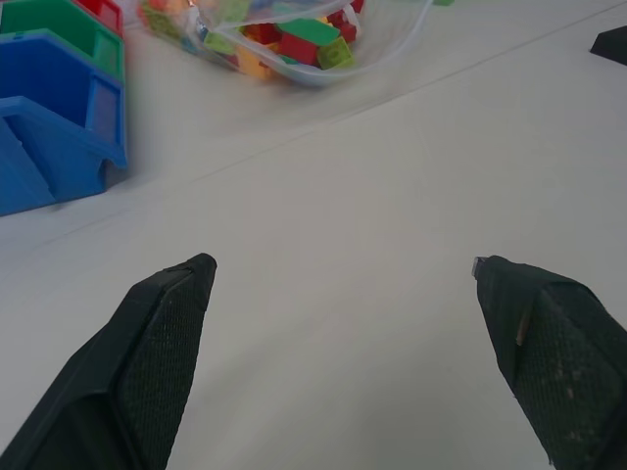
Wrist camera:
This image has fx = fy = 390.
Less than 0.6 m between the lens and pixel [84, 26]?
yes
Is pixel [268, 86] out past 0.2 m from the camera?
yes
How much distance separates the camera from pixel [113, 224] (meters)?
0.242 m
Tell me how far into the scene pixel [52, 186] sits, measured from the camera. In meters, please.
0.259 m
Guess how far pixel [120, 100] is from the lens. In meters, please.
0.313 m
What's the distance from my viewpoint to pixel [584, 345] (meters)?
0.061 m
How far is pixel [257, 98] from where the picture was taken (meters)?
0.336 m
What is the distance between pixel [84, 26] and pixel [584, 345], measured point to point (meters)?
0.474 m
